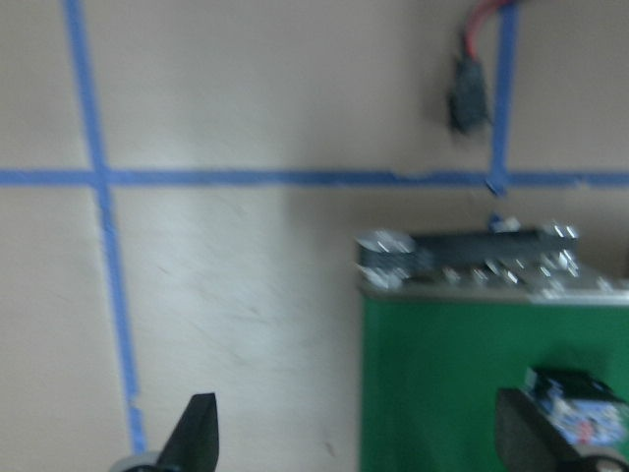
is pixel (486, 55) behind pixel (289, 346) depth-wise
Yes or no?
No.
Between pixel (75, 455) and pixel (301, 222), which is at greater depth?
Pixel (75, 455).
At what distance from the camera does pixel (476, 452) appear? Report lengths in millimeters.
Approximately 241 millimeters.
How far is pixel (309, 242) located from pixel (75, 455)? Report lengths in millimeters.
Approximately 236 millimeters.
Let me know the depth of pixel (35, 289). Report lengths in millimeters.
Approximately 295 millimeters.
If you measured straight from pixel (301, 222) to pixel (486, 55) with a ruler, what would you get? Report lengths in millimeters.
Approximately 144 millimeters.
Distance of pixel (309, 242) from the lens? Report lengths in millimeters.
Approximately 287 millimeters.
